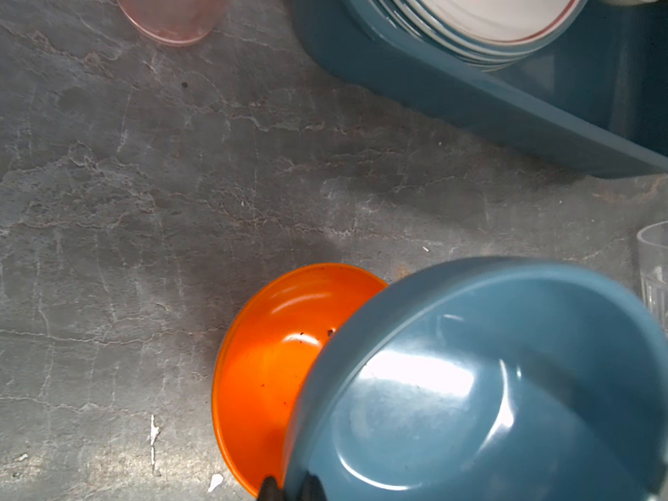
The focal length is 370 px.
### what depth is the surface at <484, 132> at
Reply in plain English.
Approximately 28.3 cm.

### what depth is the surface at <64, 496> at
Reply in plain English.
Approximately 16.3 cm.

### what depth is the surface at <150, 428> at
Reply in plain English.
Approximately 18.4 cm.

### what depth is the surface at <316, 196> at
Reply in plain English.
Approximately 23.6 cm.

### what depth is the surface at <210, 210> at
Reply in plain English.
Approximately 20.4 cm.

### what depth is the surface at <477, 76> at
Reply in plain English.
Approximately 19.8 cm.

### Distance of the surface at <20, 214> from camera < 35 cm? Yes or no?
Yes.

### What is the true 3D distance from the surface at <150, 428> to the surface at <477, 76>? Reply in plain English.
Looks like 24.0 cm.

